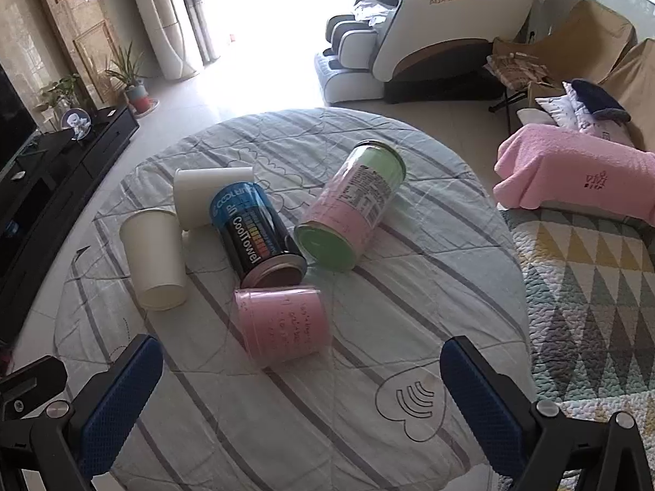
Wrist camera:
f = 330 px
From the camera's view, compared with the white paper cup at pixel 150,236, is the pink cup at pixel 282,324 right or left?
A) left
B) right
B)
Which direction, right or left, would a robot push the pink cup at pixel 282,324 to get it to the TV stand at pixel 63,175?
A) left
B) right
A)
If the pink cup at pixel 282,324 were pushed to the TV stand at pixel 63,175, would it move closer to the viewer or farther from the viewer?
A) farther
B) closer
A)
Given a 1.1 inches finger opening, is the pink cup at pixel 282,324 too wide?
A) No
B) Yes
B)
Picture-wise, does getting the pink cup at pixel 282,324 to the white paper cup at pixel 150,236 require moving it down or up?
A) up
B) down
A)
